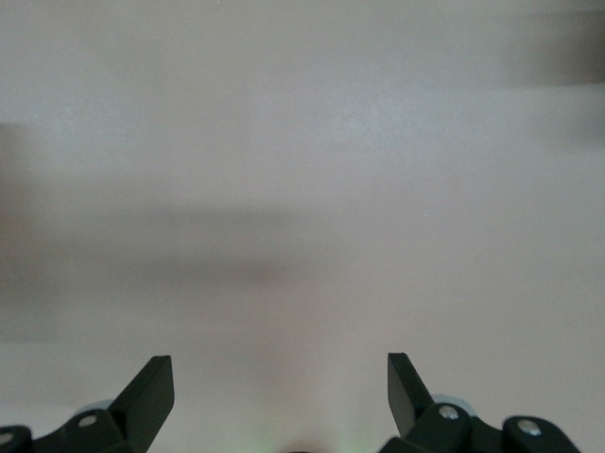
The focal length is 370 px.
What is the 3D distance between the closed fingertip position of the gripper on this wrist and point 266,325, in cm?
48.9

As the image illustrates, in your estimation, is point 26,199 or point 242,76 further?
point 26,199

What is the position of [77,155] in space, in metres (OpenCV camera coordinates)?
(-0.374, -0.120, 0.595)

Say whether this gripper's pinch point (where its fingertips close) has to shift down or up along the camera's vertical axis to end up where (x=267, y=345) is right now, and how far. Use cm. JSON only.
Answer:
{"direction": "down", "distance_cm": 14.9}

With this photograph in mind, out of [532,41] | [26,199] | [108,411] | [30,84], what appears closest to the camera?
[108,411]

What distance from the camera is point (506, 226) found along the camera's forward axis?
58.5 cm

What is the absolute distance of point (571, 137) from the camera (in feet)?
1.818

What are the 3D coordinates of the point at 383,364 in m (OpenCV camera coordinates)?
(0.138, 0.241, 0.641)

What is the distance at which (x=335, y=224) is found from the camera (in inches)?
23.53

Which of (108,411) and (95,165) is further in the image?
(95,165)

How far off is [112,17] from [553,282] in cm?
81.6

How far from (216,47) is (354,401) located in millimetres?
639

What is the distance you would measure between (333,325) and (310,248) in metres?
0.141

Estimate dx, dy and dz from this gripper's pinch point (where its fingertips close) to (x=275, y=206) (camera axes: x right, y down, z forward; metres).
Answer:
(-0.037, -0.095, 0.433)

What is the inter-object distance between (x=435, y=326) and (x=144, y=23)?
0.674m

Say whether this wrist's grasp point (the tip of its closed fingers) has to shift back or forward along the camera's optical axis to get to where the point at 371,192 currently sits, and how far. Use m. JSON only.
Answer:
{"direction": "forward", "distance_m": 0.421}

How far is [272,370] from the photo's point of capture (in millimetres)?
653

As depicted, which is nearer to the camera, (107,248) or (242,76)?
(242,76)

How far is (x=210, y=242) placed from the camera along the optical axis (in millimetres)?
613

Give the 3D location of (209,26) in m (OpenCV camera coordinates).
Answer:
(-0.144, -0.305, 0.549)

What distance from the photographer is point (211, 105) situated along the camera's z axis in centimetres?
57.1

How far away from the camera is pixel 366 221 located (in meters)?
0.594

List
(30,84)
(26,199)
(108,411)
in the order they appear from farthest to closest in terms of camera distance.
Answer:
1. (26,199)
2. (30,84)
3. (108,411)

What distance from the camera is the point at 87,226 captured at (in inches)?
24.33

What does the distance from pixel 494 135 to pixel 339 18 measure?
0.295 metres

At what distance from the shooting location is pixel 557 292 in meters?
0.602

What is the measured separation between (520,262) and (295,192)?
386mm
